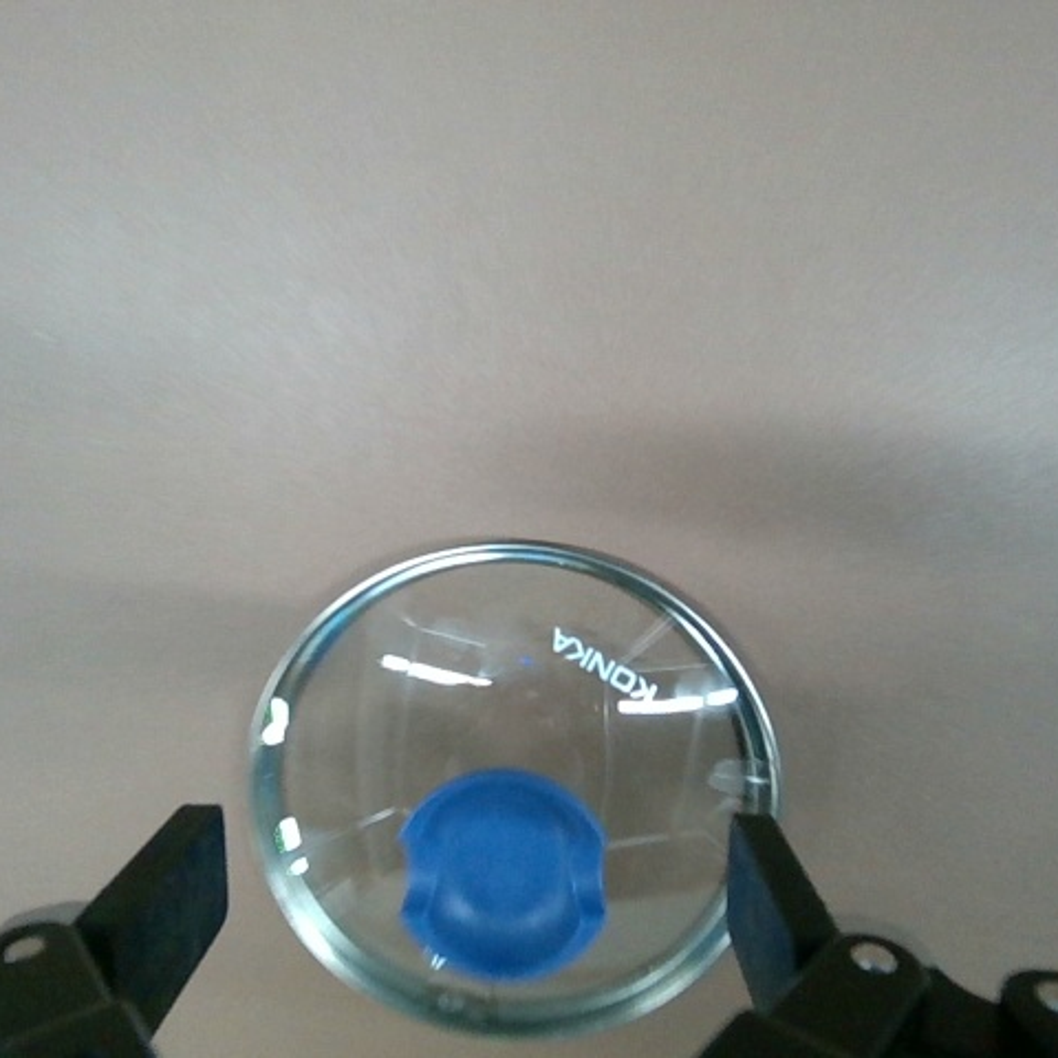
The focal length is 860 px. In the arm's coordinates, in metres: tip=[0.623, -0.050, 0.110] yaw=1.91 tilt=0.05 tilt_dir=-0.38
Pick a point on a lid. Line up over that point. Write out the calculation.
Lid: at (547, 662)
Where the gripper would land: (510, 687)
Offset right in the image ≈ 0.012 m
Offset up in the image ≈ 0.008 m
Image right, in the arm's axes = (cos(yaw), sin(yaw)) = (cos(1.91), sin(1.91)) = (-0.333, 0.943)
Image up, in the arm's axes = (-sin(yaw), cos(yaw)) = (-0.943, -0.333)
Move = offset right × image right + offset up × image up = 0.012 × (-0.333, 0.943) + 0.008 × (-0.943, -0.333) = (-0.012, 0.009) m
New position = tip + move = (0.623, -0.050) + (-0.012, 0.009) = (0.611, -0.041) m
Distance to move = √((-0.012)² + 0.009²) = 0.015 m
Already lined up (within 0.02 m)? 0.015 < 0.02, so yes
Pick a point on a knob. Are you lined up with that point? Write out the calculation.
Knob: at (497, 871)
Where the gripper would land: (510, 687)
Offset right in the image ≈ -0.002 m
Offset up in the image ≈ -0.035 m
Image right, in the arm's axes = (cos(yaw), sin(yaw)) = (cos(1.91), sin(1.91)) = (-0.333, 0.943)
Image up, in the arm's axes = (-sin(yaw), cos(yaw)) = (-0.943, -0.333)
Move = offset right × image right + offset up × image up = -0.002 × (-0.333, 0.943) + (-0.035) × (-0.943, -0.333) = (0.034, 0.010) m
New position = tip + move = (0.623, -0.050) + (0.034, 0.010) = (0.657, -0.040) m
Distance to move = √(0.034² + 0.010²) = 0.035 m
Lined up (within 0.02 m)? 0.035 ≥ 0.02, so no
